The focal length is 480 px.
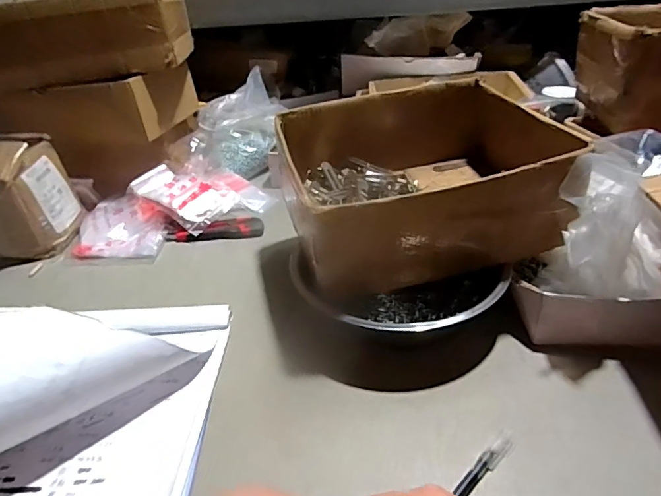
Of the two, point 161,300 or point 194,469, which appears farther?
point 161,300

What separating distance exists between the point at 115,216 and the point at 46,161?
12.5cm

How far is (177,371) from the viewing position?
0.50 m

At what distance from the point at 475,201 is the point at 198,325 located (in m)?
0.34

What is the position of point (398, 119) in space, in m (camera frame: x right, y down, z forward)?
(0.096, -0.183, 0.676)

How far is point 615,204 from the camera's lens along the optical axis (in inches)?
16.93

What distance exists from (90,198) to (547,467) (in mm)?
757

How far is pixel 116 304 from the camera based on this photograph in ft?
2.03

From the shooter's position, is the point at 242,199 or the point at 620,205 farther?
the point at 242,199

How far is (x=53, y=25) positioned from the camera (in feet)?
2.23

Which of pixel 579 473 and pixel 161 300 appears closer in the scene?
pixel 579 473

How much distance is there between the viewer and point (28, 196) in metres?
0.68

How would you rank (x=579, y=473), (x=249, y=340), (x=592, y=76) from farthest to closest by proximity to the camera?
(x=592, y=76), (x=249, y=340), (x=579, y=473)

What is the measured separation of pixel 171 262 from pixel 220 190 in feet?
0.48

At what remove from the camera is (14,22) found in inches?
26.49

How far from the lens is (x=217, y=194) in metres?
0.77

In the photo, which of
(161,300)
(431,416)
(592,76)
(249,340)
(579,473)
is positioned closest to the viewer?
(579,473)

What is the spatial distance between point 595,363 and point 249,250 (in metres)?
0.46

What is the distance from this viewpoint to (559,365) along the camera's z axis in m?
0.49

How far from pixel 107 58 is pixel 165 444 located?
1.876 ft

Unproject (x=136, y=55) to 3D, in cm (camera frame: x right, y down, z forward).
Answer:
(-29.3, -29.1, 72.0)

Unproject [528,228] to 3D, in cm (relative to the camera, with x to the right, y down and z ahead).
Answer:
(21.1, -2.1, 50.6)

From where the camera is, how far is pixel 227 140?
0.90 m
